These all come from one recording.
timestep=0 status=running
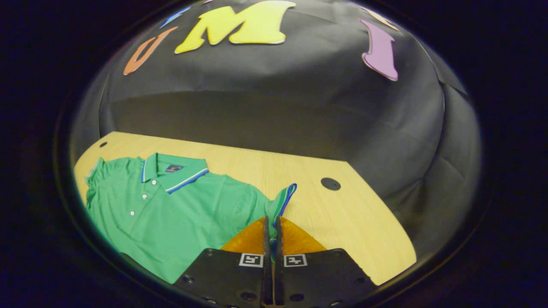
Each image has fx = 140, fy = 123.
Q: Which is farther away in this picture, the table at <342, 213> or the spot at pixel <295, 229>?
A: the table at <342, 213>
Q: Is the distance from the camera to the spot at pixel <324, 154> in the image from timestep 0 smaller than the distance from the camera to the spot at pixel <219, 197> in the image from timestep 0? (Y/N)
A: N
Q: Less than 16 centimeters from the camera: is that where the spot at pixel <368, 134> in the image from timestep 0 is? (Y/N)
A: N
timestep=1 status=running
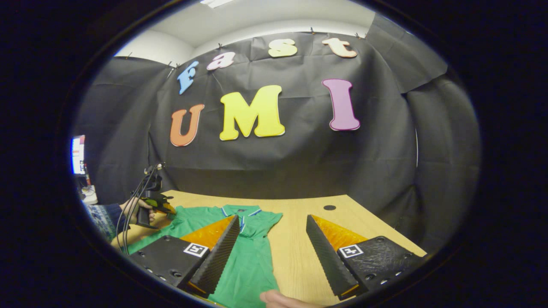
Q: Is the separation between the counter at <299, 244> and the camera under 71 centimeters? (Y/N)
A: Y
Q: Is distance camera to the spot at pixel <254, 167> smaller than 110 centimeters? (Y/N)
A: Y
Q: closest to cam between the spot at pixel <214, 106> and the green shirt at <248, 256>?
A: the green shirt at <248, 256>
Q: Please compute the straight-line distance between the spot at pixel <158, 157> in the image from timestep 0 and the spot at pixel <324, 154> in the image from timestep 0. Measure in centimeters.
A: 48.1 centimeters
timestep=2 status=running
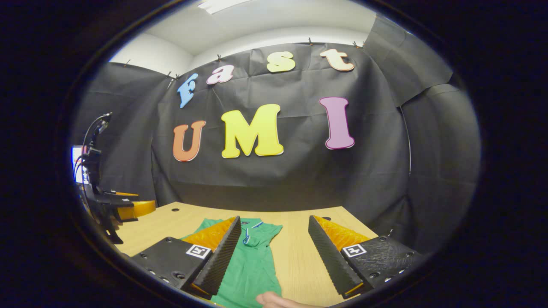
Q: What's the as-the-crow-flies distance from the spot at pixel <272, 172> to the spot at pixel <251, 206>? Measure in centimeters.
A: 26.0 centimeters
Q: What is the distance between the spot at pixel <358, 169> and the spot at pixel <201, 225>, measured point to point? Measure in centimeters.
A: 83.2 centimeters
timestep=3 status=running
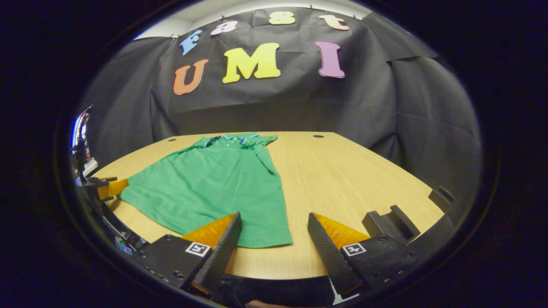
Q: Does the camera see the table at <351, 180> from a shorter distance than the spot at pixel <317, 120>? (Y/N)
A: Y
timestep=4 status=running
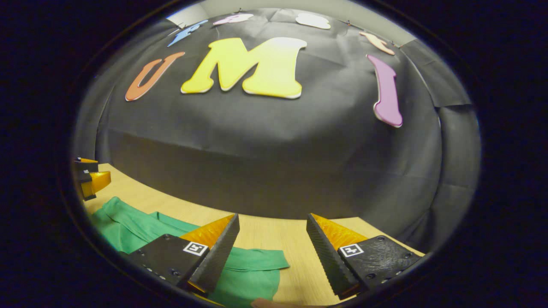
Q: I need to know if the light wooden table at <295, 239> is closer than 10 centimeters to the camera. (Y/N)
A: N
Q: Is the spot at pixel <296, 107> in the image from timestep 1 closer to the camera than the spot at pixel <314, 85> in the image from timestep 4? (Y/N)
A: N
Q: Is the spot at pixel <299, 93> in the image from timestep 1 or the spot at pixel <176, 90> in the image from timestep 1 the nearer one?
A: the spot at pixel <299, 93> in the image from timestep 1
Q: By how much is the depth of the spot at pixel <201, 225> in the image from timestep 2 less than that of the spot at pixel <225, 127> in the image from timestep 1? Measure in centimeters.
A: 18.1 centimeters
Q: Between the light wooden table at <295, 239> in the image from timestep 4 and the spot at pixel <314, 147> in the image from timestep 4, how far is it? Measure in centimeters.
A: 24.4 centimeters
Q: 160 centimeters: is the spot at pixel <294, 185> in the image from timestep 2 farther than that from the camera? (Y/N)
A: N
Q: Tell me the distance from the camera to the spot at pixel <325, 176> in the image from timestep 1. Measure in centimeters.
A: 61.2 centimeters
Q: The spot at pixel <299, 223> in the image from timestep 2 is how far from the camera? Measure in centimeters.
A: 53.7 centimeters
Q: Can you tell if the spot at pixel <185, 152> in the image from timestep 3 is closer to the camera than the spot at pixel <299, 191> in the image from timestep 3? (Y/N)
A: N
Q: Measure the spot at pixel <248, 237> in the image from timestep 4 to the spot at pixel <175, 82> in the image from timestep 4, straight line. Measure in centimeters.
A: 52.9 centimeters
